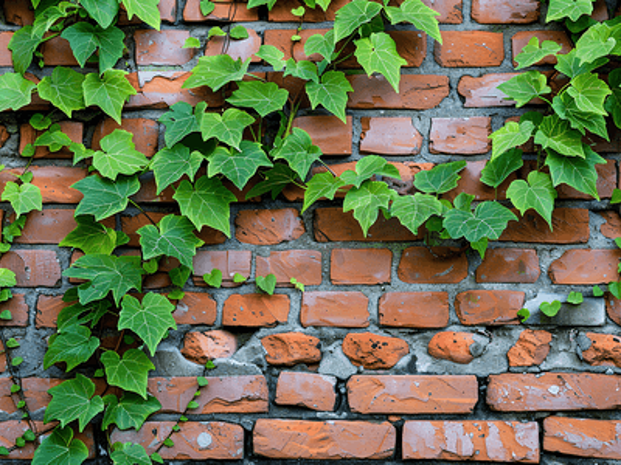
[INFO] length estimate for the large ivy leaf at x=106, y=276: 11.7 cm
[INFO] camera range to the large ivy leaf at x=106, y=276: 91.9 cm
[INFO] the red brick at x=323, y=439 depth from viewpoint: 93.7 cm
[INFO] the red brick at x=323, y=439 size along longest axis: 21.8 cm
